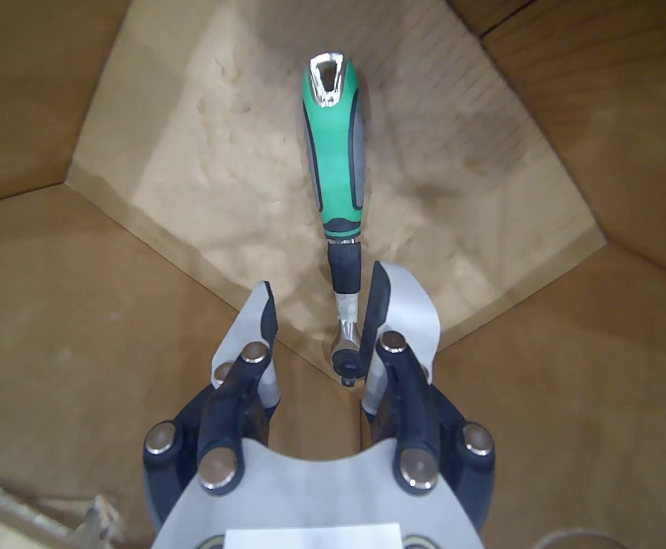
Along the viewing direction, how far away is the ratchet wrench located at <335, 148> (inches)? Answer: 5.3 in
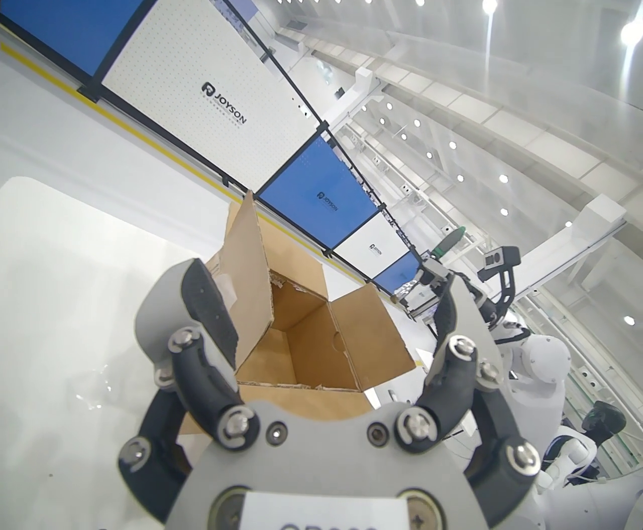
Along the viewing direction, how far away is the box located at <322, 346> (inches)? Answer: 21.9 in
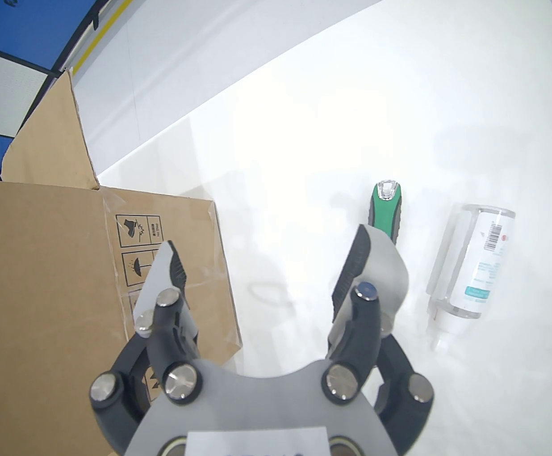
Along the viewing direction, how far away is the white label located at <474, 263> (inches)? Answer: 6.9 in
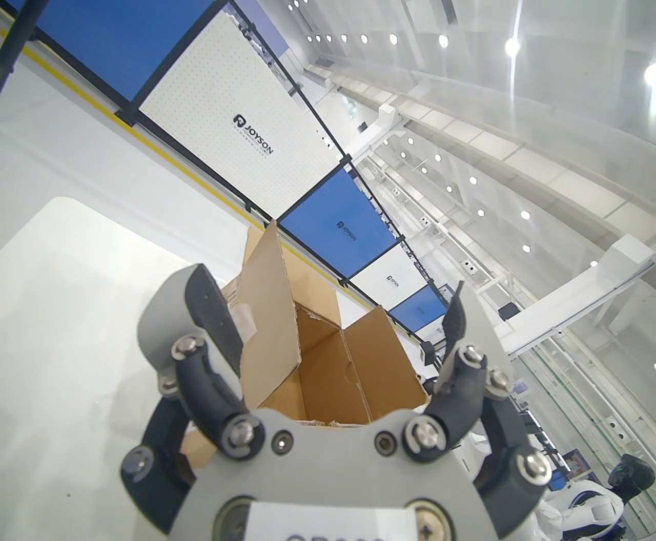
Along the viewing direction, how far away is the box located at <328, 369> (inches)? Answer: 23.0 in
